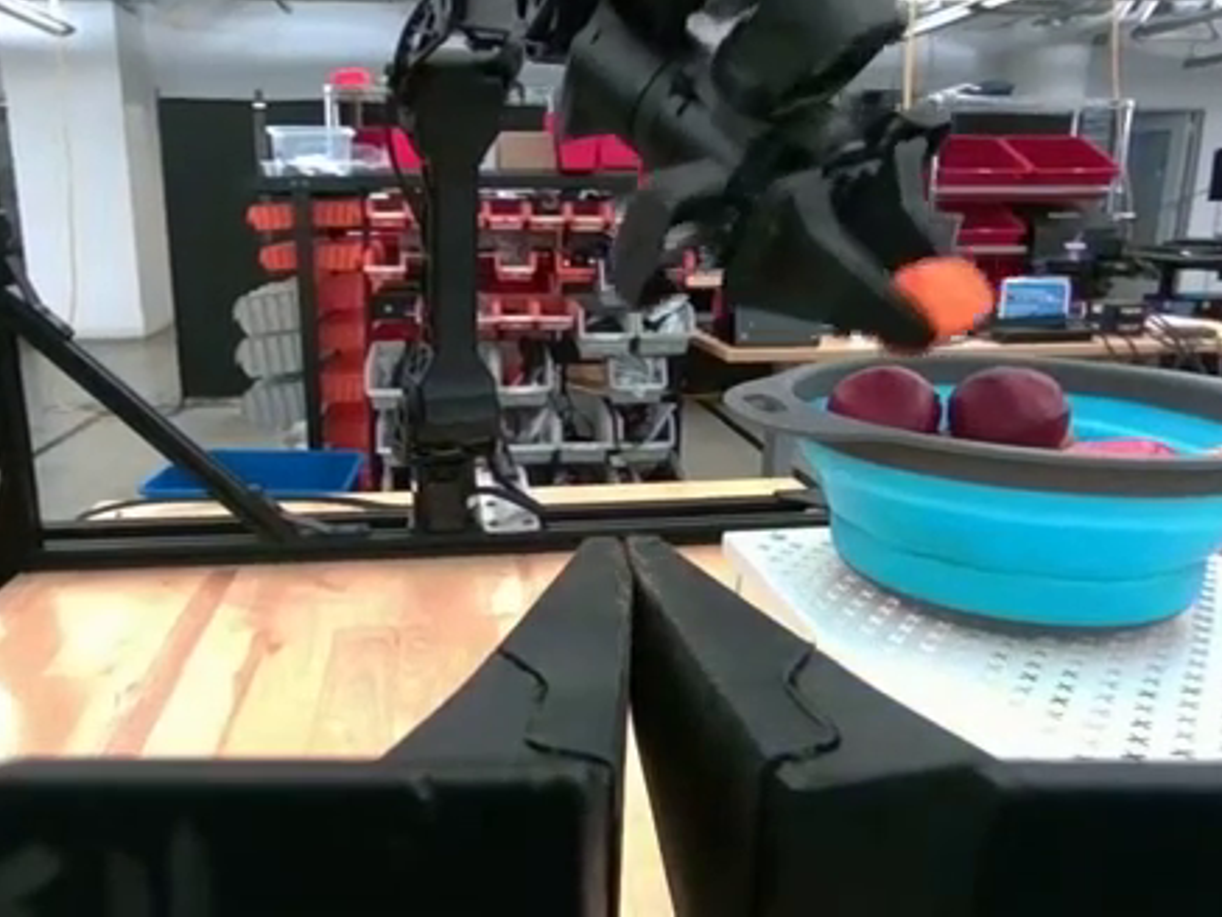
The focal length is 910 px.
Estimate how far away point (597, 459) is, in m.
2.516
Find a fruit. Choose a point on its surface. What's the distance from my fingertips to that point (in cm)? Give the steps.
Where the fingertips would meet: at (618, 576), depth ~ 10.9 cm
Fruit: at (882, 395), depth ~ 39.4 cm
Ahead = object depth - fingertip depth = 39.4 - 10.9 = 28.5 cm
Right of the fingertips ~ 14.2 cm
Down from the fingertips ~ -3.0 cm
Total distance = sqrt(ahead**2 + right**2 + down**2) = sqrt(28.5**2 + 14.2**2 + (-3.0)**2) = 32.0 cm
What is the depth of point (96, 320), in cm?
541.1
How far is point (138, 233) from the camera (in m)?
5.431
